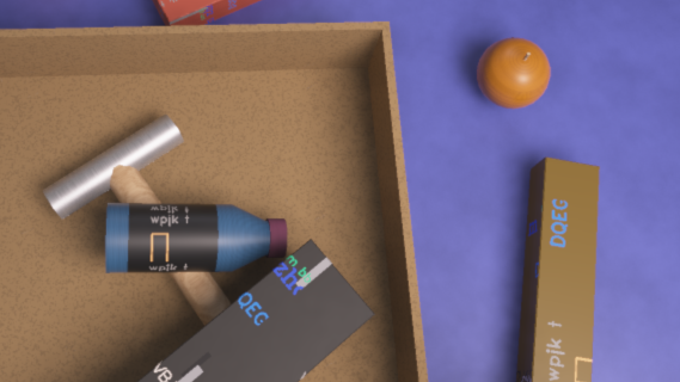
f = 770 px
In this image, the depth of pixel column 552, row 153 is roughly 66 cm.
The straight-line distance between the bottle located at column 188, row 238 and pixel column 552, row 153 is 32 cm.
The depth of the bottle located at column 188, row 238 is 55 cm.
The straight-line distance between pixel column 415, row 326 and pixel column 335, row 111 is 20 cm.
